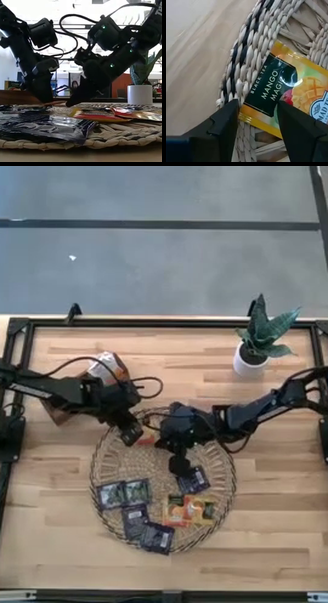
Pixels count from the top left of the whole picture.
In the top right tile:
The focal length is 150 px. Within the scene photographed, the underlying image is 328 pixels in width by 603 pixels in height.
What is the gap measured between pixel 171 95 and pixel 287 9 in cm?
11.8

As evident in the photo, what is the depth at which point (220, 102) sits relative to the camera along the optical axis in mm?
108

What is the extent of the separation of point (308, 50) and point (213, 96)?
0.09 meters

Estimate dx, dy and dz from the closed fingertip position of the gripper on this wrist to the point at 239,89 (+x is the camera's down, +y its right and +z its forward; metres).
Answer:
(-0.014, -0.016, 0.002)

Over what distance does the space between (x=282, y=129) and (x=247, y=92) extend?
0.04 meters

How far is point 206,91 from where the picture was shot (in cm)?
10.7

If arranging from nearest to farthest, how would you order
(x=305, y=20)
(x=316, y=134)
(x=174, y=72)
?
1. (x=316, y=134)
2. (x=174, y=72)
3. (x=305, y=20)

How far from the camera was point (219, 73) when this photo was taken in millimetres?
110

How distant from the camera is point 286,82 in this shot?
118 mm

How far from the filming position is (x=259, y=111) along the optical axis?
0.368 feet

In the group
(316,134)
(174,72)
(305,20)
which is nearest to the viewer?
(316,134)

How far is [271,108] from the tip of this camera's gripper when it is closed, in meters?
0.01

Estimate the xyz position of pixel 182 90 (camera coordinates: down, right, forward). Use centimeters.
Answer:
(0.7, -4.6, 10.3)

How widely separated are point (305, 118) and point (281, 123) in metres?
0.02

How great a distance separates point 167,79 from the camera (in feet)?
0.33

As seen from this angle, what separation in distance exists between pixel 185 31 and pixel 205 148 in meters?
0.09

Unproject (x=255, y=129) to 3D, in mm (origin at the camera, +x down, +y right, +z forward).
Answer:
(37, 7, 111)

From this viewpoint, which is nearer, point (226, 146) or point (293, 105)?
point (226, 146)

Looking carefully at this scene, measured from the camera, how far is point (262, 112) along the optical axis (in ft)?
0.37

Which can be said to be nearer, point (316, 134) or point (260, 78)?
point (316, 134)

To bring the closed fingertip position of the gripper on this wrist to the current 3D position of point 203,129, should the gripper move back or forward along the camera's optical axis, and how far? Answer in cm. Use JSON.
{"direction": "back", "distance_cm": 4.8}

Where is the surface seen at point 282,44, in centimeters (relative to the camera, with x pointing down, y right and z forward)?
(-3.0, 3.0, 12.2)

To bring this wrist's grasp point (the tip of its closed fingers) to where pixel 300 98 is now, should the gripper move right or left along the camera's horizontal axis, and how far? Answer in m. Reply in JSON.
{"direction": "right", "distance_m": 0.033}

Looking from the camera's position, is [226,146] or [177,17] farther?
[177,17]

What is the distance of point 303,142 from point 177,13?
0.12 m

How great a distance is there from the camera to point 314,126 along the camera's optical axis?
0.07m

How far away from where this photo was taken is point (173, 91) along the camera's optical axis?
10.2 centimetres
